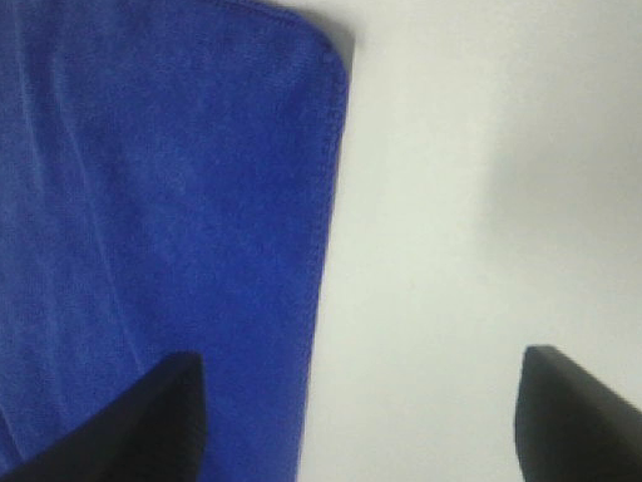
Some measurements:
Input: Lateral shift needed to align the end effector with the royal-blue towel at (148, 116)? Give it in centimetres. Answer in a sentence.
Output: The sideways correction needed to align the end effector with the royal-blue towel at (148, 116) is 7.9 centimetres to the left.
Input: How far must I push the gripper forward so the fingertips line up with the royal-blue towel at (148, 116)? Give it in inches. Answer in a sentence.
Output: Ignoring sideways offset, the royal-blue towel at (148, 116) is ahead of the fingertips along the gripper's pointing direction by 5.9 inches.
